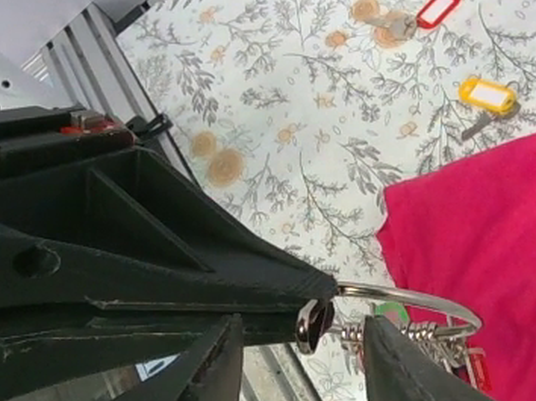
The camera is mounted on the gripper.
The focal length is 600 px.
how much left or right till im lined up with the yellow-tagged key at (477, 93)
Measure in centimetres. Right: 14.1 cm.
Robot, how far forward along the approach axis is the yellow-tagged key at (477, 93) from your fingertips, in centimetres? 33.5 cm.
